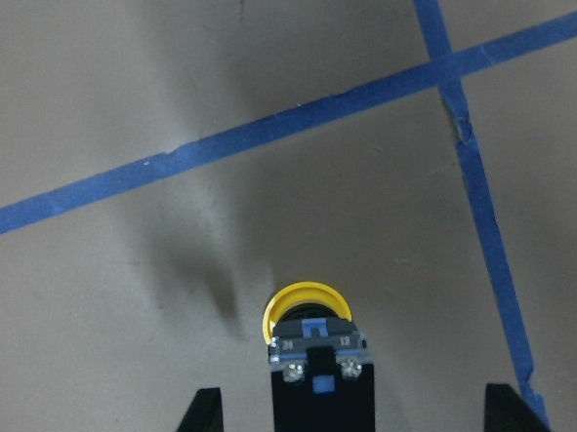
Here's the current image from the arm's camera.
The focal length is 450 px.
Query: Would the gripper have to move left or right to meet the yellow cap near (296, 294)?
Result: left
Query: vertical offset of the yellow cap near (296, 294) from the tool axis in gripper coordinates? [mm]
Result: up 28
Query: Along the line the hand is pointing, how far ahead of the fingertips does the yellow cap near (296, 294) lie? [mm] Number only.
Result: 39
